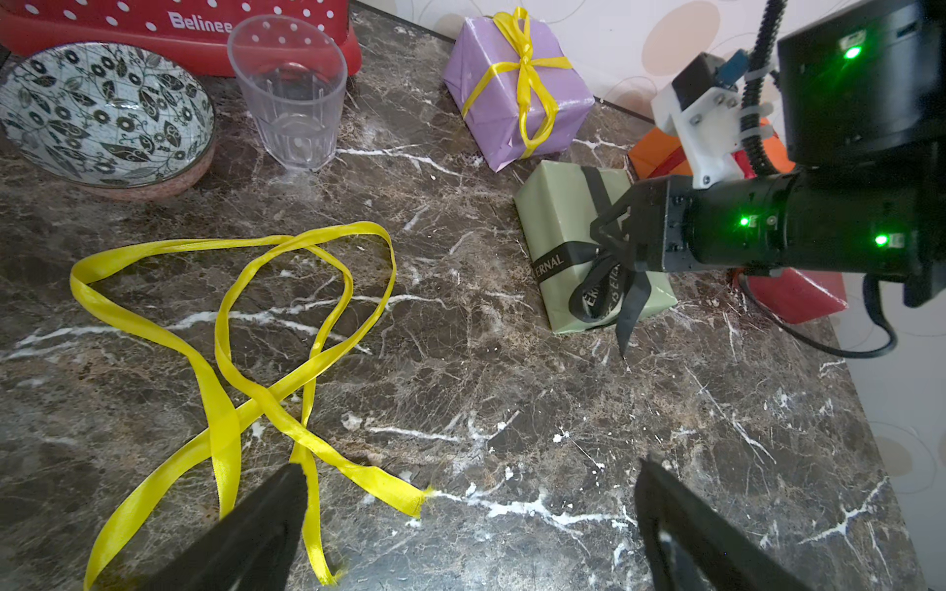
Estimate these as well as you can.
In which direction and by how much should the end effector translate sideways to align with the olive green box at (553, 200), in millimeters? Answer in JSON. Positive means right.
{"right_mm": 91}
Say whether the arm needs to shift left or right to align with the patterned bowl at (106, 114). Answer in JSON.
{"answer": "left"}
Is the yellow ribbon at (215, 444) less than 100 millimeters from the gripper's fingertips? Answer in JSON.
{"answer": false}
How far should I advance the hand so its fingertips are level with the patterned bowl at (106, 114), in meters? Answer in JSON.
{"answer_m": 0.235}
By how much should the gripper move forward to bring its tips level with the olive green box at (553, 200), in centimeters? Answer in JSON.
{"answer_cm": 29.6}
